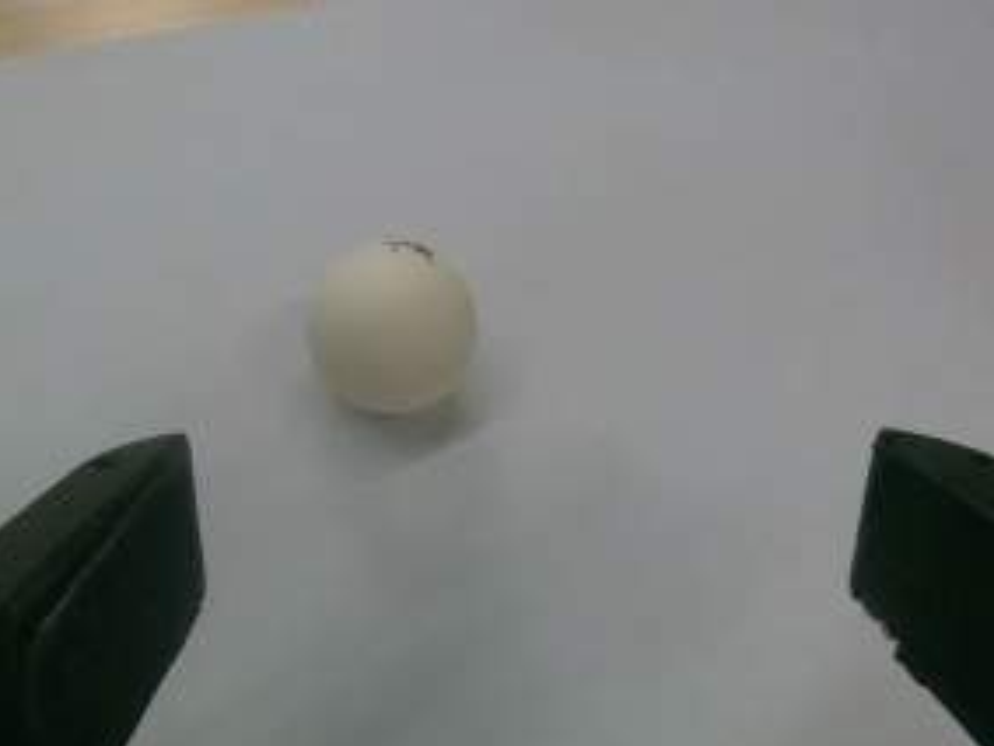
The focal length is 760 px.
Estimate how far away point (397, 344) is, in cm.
16.1
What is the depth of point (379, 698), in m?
0.145
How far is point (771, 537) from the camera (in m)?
0.175
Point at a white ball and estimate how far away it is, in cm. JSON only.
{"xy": [393, 320], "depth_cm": 16.0}
